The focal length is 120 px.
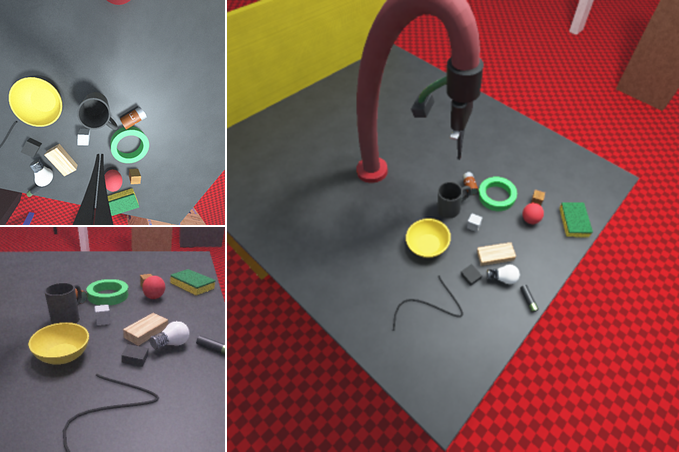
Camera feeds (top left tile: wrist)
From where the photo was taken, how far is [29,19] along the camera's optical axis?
0.774 ft

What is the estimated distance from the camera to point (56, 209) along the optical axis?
145.4cm

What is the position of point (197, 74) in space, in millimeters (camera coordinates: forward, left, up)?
(304, -215, 96)

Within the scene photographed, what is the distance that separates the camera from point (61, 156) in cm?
31.7

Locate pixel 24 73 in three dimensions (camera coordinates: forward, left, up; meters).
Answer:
(0.265, 0.205, 0.090)

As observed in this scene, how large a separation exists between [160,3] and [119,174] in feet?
1.418

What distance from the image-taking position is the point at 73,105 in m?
0.298

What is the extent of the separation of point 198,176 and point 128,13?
53.7 cm

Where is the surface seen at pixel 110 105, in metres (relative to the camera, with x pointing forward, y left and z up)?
(0.307, 0.007, 0.019)

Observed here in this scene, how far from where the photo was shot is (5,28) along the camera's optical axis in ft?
0.775

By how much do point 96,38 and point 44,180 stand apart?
1.256 ft

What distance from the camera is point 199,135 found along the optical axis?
36.2cm

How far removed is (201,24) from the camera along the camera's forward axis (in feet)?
0.884

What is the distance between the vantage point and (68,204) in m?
1.444

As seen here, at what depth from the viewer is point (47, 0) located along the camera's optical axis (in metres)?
0.229

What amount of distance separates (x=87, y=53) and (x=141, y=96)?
0.552 feet

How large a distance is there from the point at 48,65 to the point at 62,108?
0.344ft
